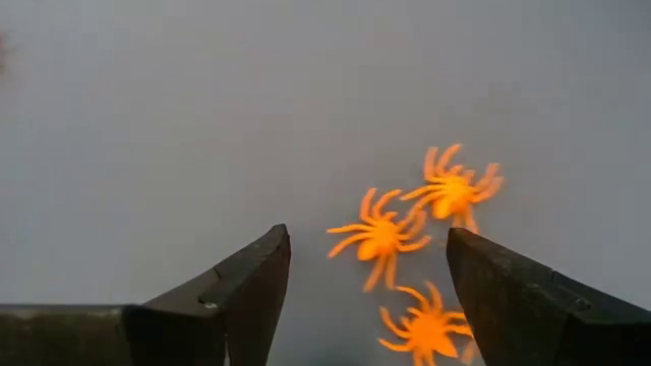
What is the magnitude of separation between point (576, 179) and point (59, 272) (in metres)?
0.205

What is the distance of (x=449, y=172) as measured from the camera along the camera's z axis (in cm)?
12.8

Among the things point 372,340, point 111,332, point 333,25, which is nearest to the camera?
point 111,332

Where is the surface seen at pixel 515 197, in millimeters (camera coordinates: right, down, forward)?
(71, 4, 125)

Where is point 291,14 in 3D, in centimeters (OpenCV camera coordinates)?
(-1.6, -7.5, 14.3)

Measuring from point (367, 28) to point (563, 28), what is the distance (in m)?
0.081

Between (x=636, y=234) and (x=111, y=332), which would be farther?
(x=636, y=234)

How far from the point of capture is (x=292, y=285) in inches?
4.88

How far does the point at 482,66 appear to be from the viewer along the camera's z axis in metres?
0.135

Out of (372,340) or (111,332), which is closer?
(111,332)

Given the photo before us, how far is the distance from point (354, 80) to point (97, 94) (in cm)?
11.2

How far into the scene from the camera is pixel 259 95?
0.138 meters

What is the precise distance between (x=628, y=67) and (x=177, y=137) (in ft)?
0.607

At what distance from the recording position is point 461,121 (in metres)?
0.131

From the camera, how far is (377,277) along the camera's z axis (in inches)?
4.83

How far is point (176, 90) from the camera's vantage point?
0.460 feet

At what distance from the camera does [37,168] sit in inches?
5.41

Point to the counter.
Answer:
(153, 121)
